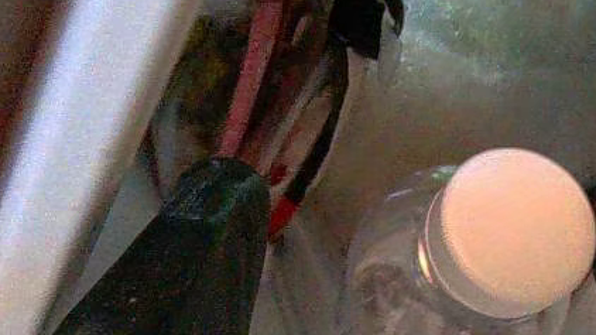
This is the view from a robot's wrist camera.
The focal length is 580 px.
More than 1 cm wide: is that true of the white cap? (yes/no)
Yes
